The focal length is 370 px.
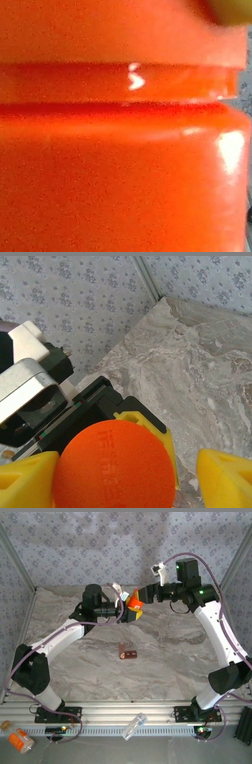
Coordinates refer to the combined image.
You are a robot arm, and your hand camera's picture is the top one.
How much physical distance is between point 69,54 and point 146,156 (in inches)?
0.59

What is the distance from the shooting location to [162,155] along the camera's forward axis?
0.150ft

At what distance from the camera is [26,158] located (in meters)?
0.042

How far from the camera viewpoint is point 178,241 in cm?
4.8

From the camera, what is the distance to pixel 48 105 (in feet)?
0.149

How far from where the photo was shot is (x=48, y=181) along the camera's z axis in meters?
0.043

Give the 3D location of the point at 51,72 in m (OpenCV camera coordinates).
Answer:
(-0.009, -0.006, 0.044)

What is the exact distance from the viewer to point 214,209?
51 millimetres

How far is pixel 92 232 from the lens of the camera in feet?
0.146

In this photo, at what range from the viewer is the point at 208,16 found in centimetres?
4.8

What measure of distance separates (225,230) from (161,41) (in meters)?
0.027

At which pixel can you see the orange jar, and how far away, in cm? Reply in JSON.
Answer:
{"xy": [60, 218], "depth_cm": 4.4}

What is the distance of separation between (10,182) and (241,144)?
31 mm

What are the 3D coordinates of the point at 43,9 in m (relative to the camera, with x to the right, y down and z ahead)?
(-0.009, -0.013, 0.041)
